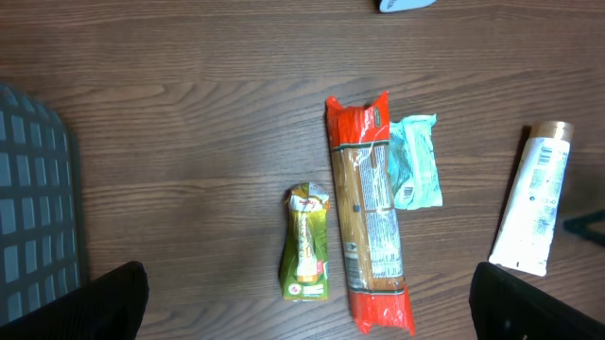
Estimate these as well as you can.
Operator: How far are the tips of the gripper jaws from the packet at (357, 124) in centimeters? Number only.
Robot: 29.9
